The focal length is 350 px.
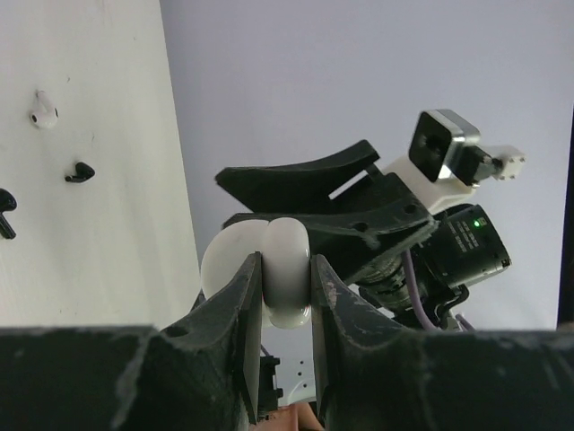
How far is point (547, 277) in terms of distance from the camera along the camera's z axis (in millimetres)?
886

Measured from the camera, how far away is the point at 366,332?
0.072 meters

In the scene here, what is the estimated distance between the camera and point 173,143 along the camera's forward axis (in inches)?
25.89

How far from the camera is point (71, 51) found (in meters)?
0.323

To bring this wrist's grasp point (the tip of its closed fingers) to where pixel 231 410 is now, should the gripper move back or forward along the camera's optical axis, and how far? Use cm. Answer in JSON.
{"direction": "back", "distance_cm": 8.1}

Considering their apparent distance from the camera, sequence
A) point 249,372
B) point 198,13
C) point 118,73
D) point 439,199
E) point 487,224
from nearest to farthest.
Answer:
point 249,372 < point 439,199 < point 487,224 < point 118,73 < point 198,13

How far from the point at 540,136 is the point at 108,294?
938mm

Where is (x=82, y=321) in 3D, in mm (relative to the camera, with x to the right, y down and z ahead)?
(-182, 93, 300)

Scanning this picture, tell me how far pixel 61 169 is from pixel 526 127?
919 millimetres

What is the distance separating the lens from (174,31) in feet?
2.385

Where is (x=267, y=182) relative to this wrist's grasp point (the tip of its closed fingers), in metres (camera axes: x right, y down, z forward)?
(-0.015, -0.042, 0.100)

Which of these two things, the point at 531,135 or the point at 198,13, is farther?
the point at 531,135

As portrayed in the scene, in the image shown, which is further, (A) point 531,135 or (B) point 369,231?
(A) point 531,135

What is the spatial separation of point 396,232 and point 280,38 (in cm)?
65.8

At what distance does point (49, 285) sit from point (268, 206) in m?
0.176

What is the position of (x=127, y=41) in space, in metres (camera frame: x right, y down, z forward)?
(-0.225, -0.236, 0.472)

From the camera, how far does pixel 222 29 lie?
28.83 inches

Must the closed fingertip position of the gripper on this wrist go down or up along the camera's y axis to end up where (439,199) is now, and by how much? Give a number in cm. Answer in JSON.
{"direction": "up", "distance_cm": 2.9}

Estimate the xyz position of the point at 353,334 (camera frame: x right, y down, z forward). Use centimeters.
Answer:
(1.2, 2.4, 7.0)

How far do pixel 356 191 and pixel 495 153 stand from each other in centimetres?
9.7

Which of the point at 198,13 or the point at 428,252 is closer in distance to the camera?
the point at 428,252

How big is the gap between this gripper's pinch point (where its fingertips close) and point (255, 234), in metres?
0.018

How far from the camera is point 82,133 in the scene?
33.1 cm

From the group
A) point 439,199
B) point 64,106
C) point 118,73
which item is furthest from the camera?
point 118,73

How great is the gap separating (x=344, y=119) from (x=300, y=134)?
10.4 cm

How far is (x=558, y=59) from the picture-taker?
785 millimetres

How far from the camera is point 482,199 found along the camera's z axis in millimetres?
834
